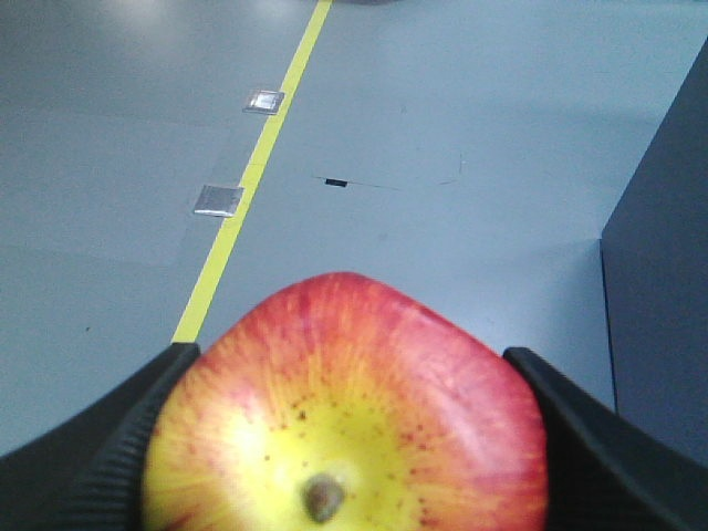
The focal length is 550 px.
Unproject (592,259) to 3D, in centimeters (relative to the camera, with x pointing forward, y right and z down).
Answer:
(140.4, 61.2, 2.7)

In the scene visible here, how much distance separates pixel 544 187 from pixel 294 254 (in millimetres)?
734

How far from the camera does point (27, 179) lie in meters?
1.66

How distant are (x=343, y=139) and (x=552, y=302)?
79.8cm

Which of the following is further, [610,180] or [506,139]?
[506,139]

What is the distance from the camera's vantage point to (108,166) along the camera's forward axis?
1685 millimetres

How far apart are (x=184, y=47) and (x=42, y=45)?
0.56m

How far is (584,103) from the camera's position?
1.77m

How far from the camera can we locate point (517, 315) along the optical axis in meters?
1.31

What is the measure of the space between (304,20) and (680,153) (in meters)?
1.55

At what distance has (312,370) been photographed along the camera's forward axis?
3.83 inches

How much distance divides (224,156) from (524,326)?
3.323ft

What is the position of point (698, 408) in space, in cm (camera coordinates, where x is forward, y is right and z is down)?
(84.3, 53.0, 24.5)

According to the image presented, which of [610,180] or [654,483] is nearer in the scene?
[654,483]

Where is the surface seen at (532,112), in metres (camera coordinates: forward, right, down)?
(1.756, 0.576, -0.437)

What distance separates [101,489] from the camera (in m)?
0.08

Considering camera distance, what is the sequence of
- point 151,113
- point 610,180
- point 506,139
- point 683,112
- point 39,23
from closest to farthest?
point 683,112, point 610,180, point 506,139, point 151,113, point 39,23

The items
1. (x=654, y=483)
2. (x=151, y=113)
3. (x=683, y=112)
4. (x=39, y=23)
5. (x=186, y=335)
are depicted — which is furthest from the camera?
(x=39, y=23)

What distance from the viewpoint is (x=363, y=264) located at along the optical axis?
1.42 metres

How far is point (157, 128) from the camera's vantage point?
70.19 inches

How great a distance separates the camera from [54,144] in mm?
1755

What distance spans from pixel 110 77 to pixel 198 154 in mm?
561

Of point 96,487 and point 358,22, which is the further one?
point 358,22
